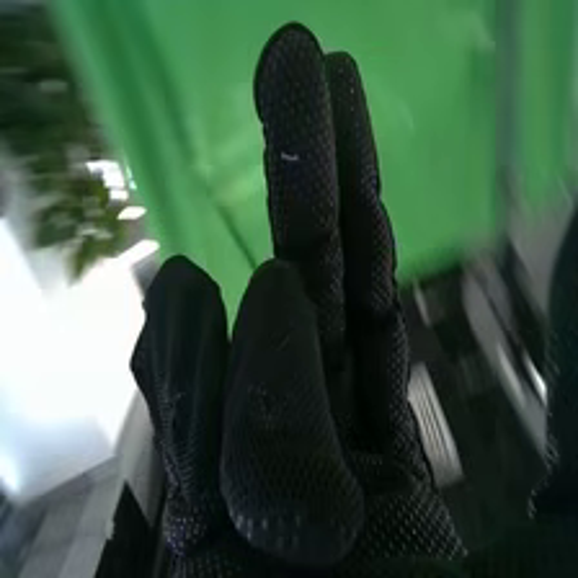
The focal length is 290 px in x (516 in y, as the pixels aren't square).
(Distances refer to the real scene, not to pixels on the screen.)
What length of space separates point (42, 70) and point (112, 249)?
3.090 ft

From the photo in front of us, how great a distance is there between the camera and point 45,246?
97.12 inches

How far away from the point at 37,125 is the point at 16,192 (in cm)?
34.5

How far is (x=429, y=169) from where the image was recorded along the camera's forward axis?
1.34 m

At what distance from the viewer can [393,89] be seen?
122.7cm

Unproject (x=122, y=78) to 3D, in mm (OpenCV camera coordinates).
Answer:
(-690, -478, 1179)

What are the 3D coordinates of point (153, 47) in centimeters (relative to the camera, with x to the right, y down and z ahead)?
(-56.7, -55.2, 118.6)

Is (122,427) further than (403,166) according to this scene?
Yes

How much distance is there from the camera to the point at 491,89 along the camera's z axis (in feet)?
4.14

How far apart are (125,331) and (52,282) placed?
0.81 metres

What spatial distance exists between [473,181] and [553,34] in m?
0.40

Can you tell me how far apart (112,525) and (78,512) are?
361mm

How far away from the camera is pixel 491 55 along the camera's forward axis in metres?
1.22

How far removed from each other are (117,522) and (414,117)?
3.05m

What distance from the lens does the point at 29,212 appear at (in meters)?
2.38

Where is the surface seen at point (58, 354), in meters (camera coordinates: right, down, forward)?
(-2.010, 0.328, 2.484)

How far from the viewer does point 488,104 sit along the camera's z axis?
1.28m

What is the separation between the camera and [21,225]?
90.69 inches

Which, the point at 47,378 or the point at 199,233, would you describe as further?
the point at 47,378

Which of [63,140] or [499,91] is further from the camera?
[63,140]

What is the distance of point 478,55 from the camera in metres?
1.22
